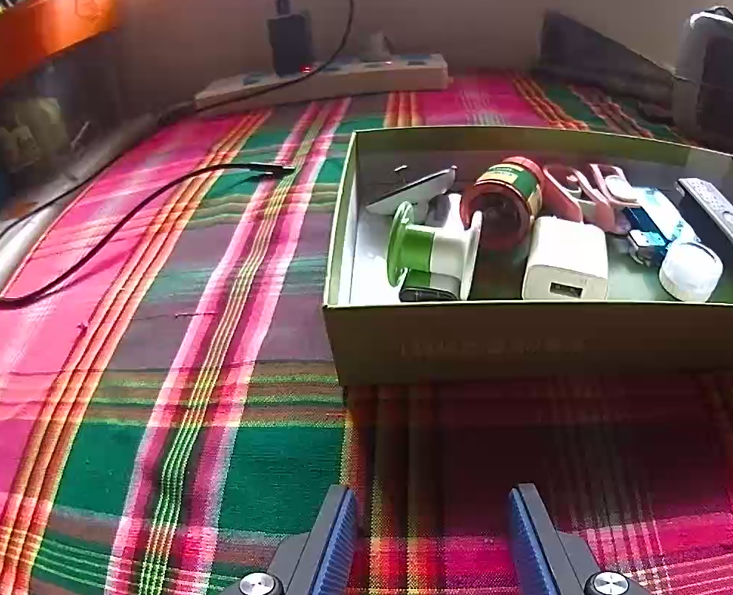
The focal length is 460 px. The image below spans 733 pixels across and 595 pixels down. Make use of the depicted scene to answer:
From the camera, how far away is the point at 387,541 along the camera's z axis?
11.2 centimetres

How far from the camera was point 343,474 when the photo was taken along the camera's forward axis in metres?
0.129

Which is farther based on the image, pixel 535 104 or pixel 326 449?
pixel 535 104

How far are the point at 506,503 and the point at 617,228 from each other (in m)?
0.158

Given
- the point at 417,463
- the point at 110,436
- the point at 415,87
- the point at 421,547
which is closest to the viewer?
the point at 421,547

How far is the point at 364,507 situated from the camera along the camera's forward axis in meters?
0.121

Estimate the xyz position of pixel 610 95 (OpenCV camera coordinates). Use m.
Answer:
(0.258, -0.240, 0.424)

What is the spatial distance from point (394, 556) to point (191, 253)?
0.186m

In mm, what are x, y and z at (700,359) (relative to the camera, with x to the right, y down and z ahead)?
(123, 18, 136)

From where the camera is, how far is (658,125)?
36.1 cm

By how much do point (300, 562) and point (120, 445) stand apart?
0.339 feet

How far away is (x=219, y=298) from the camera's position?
0.200 m

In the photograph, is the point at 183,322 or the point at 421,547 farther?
the point at 183,322

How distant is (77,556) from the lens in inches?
4.49

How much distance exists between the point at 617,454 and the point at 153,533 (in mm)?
152

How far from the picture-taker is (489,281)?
0.185 meters

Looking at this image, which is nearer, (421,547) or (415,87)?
(421,547)

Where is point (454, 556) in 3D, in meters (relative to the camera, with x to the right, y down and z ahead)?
(0.023, 0.069, 0.106)

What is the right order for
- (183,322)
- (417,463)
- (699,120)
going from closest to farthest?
1. (417,463)
2. (183,322)
3. (699,120)

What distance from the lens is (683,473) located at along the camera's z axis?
11.2 cm

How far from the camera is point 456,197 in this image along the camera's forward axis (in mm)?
222

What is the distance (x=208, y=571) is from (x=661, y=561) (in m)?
0.133

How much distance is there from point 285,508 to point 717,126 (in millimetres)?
454
